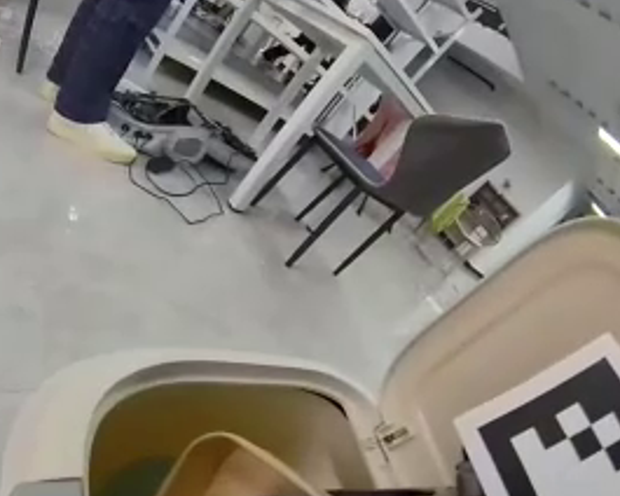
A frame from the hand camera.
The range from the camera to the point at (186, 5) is 184.8 cm.
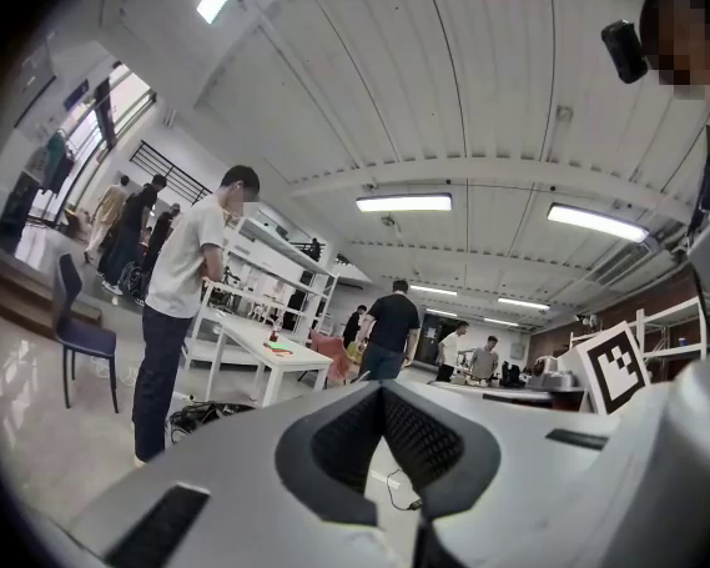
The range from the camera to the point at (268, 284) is 557.0 cm.
